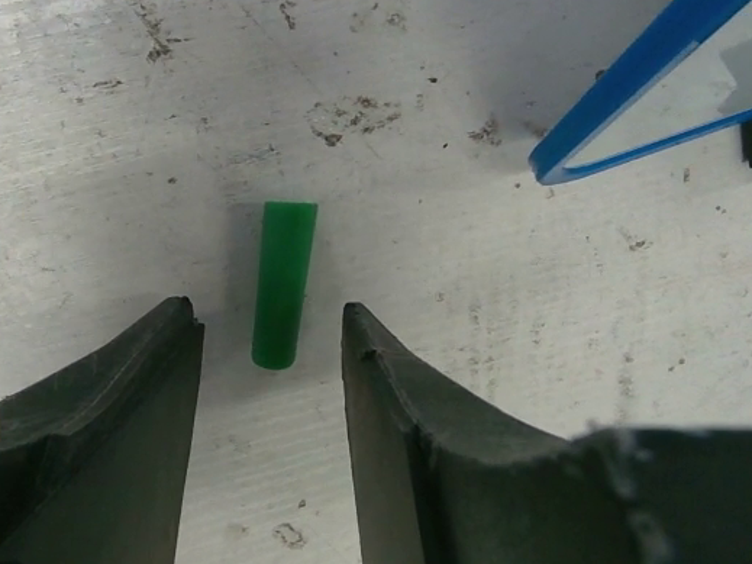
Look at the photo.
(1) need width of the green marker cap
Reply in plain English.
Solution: Looks like 0.011 m.
